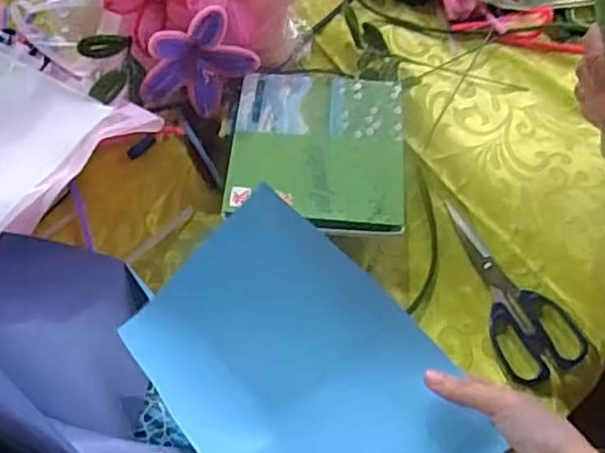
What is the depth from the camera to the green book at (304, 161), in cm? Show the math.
Edge pixels: (229, 156), (404, 156)
Physical span parallel to the image plane ≈ 17.6 cm
Apparent span = 404 − 229 = 175 px
Focal length ≈ 630 px
Distance from the camera = focal length × physical span ÷ apparent span = 630 × 17.6 ÷ 175 = 63.4 cm
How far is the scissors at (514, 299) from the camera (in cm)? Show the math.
Edge pixels: (445, 202), (573, 368)
Physical span parallel to the image plane ≈ 19.7 cm
Apparent span = √((573 − 445)² + (368 − 202)²) = 210 px
Distance from the camera = focal length × physical span ÷ apparent span = 630 × 19.7 ÷ 210 = 59.1 cm
